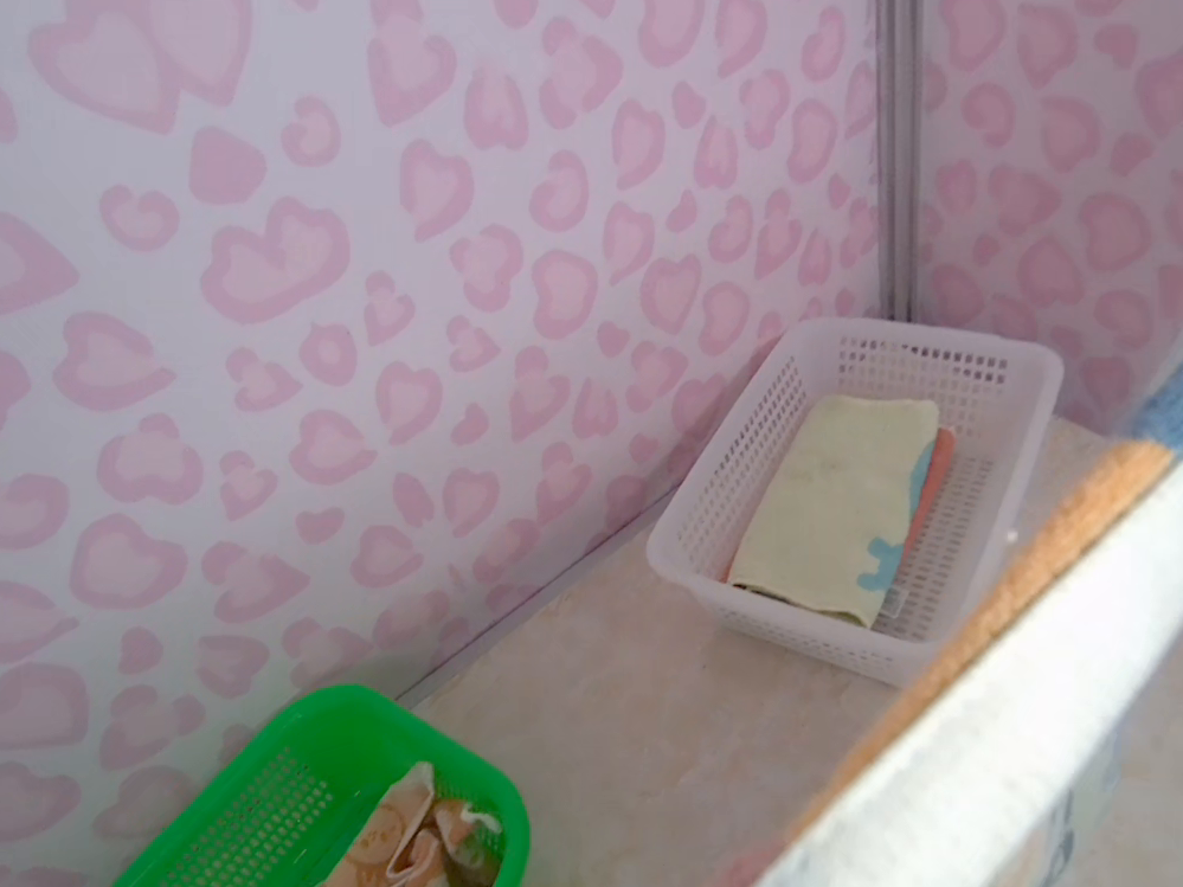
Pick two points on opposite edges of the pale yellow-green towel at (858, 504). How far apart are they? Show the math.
Actual span ≈ 13.8 cm
Edge pixels: (777, 468), (911, 528)
Span in pixels = √((911 − 777)² + (528 − 468)²) = 147 px
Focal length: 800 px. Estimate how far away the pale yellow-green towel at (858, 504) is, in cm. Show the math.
Distance from the camera = focal length × actual span / span in pixels = 800 × 13.8 / 147 = 75.1 cm
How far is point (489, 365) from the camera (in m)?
0.682
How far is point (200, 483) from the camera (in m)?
0.580
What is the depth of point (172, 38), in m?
0.468
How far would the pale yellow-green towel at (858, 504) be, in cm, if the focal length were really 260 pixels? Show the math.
Distance from the camera = focal length × actual span / span in pixels = 260 × 13.8 / 147 = 24.4 cm
